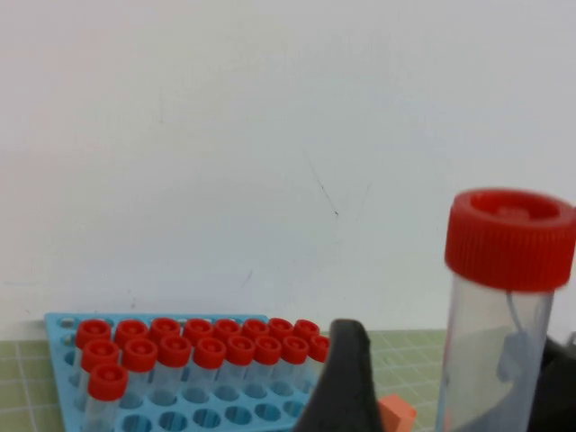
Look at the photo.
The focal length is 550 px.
Relative to the camera, the surface at <499, 63> sits at a depth of 76.7 cm.
From the viewpoint of this photo, the surface at <83, 105> is 55.2 cm away.
The picture puts the surface at <120, 417> at a depth of 48.7 cm.
